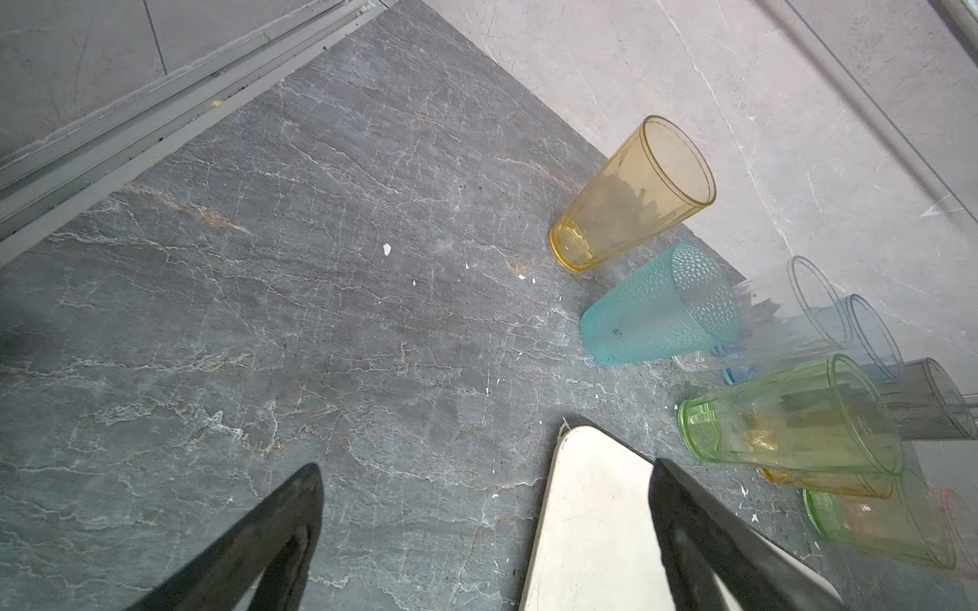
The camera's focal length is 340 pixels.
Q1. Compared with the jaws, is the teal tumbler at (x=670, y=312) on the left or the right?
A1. right

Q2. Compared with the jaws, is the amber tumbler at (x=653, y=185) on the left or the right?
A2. right

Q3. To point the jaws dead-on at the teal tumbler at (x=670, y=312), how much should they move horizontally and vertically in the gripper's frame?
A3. 13.5 cm to the right, 3.9 cm down

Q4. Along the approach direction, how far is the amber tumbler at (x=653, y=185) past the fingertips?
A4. 20.7 cm

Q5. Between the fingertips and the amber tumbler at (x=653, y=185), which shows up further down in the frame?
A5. the fingertips

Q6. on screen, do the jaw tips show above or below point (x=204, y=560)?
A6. above

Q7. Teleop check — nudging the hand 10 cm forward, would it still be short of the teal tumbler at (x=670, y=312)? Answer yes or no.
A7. yes

